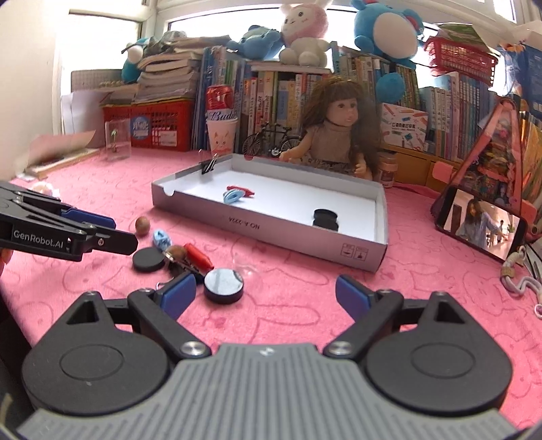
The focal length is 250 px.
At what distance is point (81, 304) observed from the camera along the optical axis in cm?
6.8

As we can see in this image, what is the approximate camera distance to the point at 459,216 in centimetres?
32.3

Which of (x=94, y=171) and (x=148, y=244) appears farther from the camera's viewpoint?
(x=94, y=171)

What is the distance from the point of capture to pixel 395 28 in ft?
1.486

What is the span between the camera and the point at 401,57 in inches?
20.03

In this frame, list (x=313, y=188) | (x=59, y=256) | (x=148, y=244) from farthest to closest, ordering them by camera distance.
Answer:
(x=313, y=188) > (x=148, y=244) > (x=59, y=256)

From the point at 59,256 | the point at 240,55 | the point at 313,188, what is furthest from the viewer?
the point at 240,55

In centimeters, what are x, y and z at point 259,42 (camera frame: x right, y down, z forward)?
(-2.2, -47.2, 57.2)

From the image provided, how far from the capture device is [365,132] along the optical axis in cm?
48.1

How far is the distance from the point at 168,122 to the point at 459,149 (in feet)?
2.630

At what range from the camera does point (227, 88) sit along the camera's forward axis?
546 millimetres

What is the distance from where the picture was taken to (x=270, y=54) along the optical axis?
627mm

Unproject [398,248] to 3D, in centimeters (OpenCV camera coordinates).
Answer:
(16.7, 4.3, 29.1)

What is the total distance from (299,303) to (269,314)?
0.029 metres

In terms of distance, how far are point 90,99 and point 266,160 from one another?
27.07 inches

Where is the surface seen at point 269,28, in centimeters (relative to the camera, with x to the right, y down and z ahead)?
(0.4, -55.5, 60.0)

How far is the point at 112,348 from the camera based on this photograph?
0.049 meters

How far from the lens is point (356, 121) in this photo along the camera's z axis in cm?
47.6

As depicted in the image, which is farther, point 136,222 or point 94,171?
point 94,171

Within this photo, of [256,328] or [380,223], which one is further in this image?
[380,223]

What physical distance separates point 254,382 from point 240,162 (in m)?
0.490

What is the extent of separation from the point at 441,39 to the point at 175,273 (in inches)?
29.87

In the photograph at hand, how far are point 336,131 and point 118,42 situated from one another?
89.5cm
